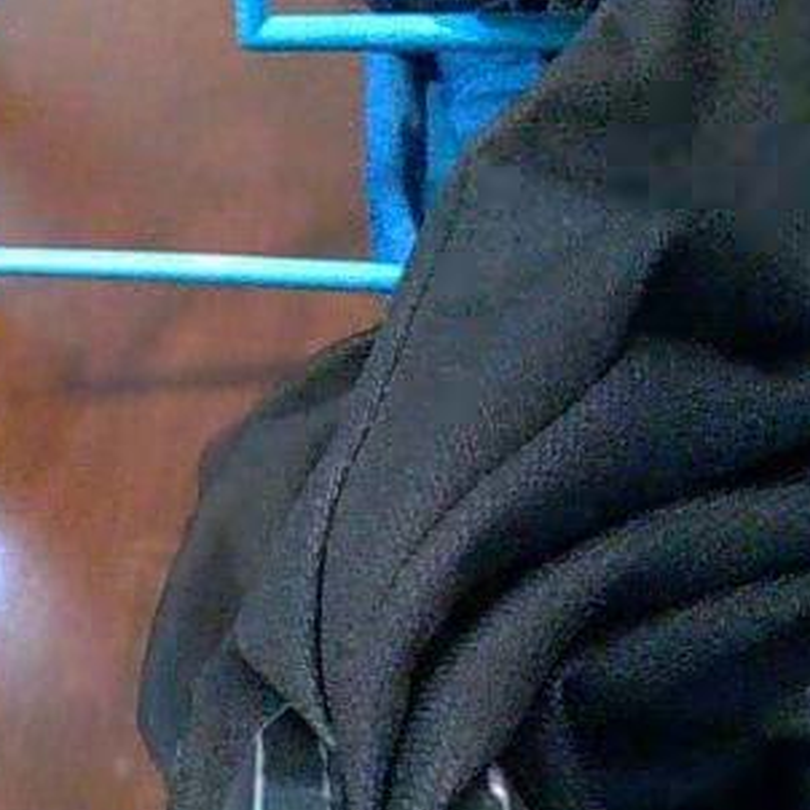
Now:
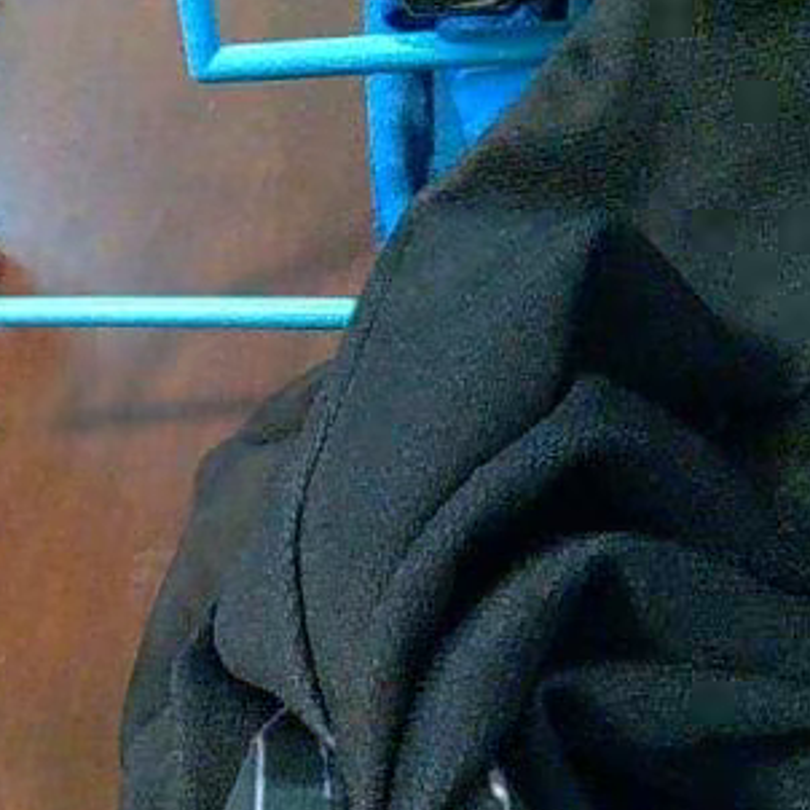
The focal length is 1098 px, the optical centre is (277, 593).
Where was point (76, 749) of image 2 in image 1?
[67, 732]
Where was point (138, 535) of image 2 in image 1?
[132, 521]
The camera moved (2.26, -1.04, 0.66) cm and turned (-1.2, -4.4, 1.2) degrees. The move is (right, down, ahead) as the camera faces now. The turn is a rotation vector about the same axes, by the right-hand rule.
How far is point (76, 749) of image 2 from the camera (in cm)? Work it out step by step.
Match in image 1: (67, 732)
Lens distortion: small
Corrected for the turn = (67, 732) rotated by (1.2, 4.4, -1.2) degrees = (156, 711)
Shift in x = 156 - 76 = 80 px
Pixels from centre = 156 - 277 = -121 px
Depth = (focal length · move right - pixels from centre · move ahead) / shift = (1098 · 2.26 - (-121) · 0.66) / 80 = (2481.48 - (-79.86)) / 80 = 2561.34 / 80 = 32.0 cm
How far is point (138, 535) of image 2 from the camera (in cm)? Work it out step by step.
Match in image 1: (132, 521)
Lens distortion: small
Corrected for the turn = (132, 521) rotated by (1.2, 4.4, -1.2) degrees = (215, 501)
Shift in x = 215 - 138 = 77 px
Pixels from centre = 215 - 277 = -62 px
Depth = (focal length · move right - pixels from centre · move ahead) / shift = (1098 · 2.26 - (-62) · 0.66) / 77 = (2481.48 - (-40.92)) / 77 = 2522.4 / 77 = 32.8 cm
